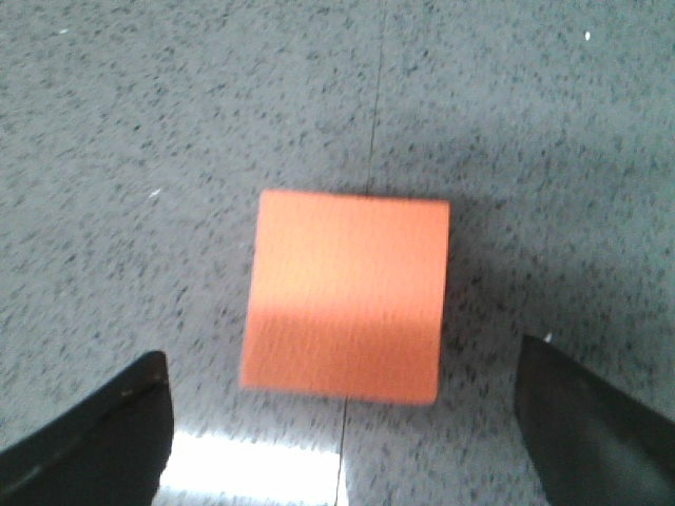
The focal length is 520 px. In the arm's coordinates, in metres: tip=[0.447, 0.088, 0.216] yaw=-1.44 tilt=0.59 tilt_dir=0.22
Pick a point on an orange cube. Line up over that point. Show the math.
Orange cube: pixel (348, 285)
Going straight down, the gripper lands at: (355, 377)
Gap right in the picture ≈ -0.001 m
Gap up in the picture ≈ 0.027 m
Picture right, in the arm's axes = (cos(yaw), sin(yaw)) = (cos(-1.44), sin(-1.44)) = (0.130, -0.991)
Picture up, in the arm's axes = (-sin(yaw), cos(yaw)) = (0.991, 0.130)
Move = gap right × picture right + gap up × picture up = -0.001 × (0.130, -0.991) + 0.027 × (0.991, 0.130) = (0.027, 0.005) m
Target = tip + move = (0.447, 0.088) + (0.027, 0.005) = (0.474, 0.093) m
Length of the move = √(0.027² + 0.005²) = 0.027 m
Lined up already (within 0.02 m)? 0.027 ≥ 0.02, so no
